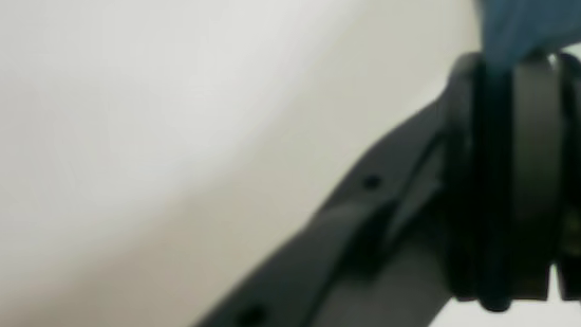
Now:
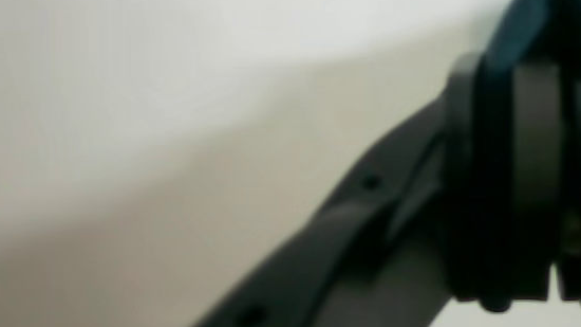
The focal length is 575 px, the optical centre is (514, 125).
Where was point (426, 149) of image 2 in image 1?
on the gripper
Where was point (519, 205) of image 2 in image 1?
on the gripper
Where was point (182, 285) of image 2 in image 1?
out of view
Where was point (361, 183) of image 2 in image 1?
on the gripper
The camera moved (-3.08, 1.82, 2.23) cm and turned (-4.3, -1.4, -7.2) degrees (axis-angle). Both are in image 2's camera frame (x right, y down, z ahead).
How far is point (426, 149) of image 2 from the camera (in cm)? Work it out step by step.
Same point in image 1: it moves with the camera, so can't triangulate
Depth: about 9.4 cm
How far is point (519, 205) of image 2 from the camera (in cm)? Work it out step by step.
Same point in image 1: it moves with the camera, so can't triangulate
Depth: about 9.1 cm
